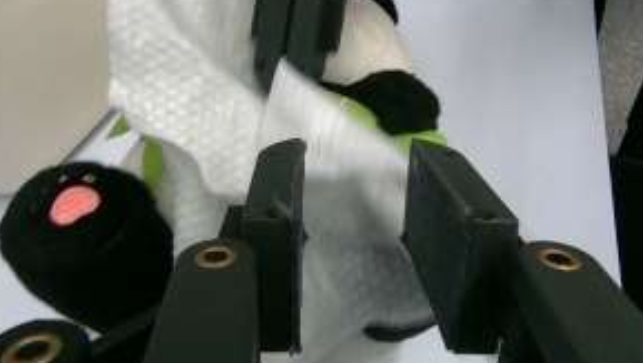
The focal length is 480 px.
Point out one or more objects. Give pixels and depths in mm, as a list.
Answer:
- sheet [190, 43]: 144 mm

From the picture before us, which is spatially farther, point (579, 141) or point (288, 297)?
point (579, 141)

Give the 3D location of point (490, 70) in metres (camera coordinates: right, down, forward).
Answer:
(0.116, -0.077, 0.330)

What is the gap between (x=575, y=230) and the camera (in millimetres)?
273

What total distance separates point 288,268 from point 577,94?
30.7cm

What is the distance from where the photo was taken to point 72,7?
246mm

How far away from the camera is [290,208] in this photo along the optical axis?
0.254 ft

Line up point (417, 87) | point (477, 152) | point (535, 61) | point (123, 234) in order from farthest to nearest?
point (535, 61)
point (477, 152)
point (417, 87)
point (123, 234)

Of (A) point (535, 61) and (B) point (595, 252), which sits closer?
(B) point (595, 252)

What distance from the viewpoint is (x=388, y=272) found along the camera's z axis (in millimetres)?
140

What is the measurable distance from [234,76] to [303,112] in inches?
1.15

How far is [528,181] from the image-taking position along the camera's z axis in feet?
0.945

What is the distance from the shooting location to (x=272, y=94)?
0.149m

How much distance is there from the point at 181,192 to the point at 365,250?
6.2cm

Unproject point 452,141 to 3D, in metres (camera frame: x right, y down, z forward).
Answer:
(0.082, -0.025, 0.303)

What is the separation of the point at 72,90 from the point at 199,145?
6.73 inches

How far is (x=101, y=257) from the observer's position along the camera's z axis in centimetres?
12.6

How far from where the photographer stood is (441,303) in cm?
8.5
